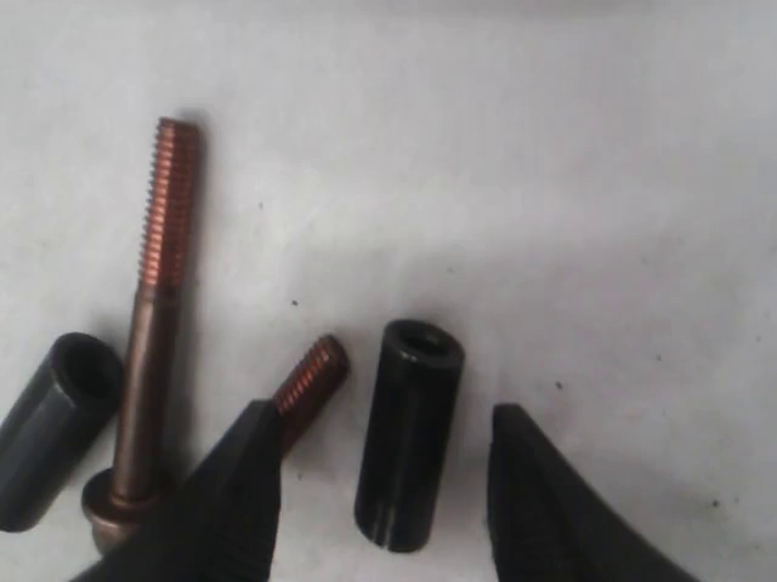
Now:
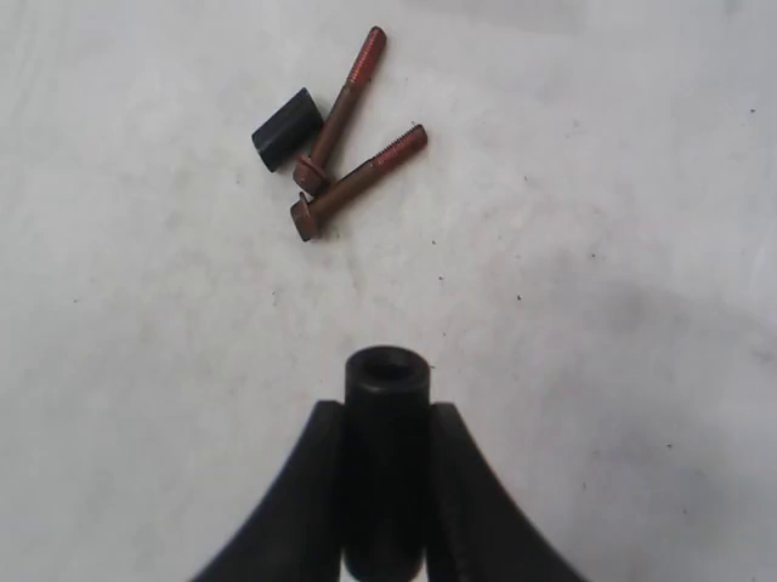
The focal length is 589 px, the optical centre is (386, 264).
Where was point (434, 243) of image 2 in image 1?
hidden
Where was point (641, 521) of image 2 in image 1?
out of view
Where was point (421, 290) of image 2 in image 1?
out of view
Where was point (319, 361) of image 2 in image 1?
out of view
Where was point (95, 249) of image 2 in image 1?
out of view
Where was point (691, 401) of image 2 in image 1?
out of view
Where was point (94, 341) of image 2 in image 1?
out of view
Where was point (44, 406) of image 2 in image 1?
out of view
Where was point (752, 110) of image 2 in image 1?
out of view
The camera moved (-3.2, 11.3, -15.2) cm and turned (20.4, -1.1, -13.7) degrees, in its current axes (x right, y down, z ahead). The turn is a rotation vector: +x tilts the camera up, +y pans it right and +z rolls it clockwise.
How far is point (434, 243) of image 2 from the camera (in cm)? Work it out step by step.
In image 1: hidden, so can't triangulate
Depth: about 26.1 cm
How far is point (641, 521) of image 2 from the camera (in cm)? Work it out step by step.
In image 1: out of view, so can't triangulate
Depth: about 24.3 cm
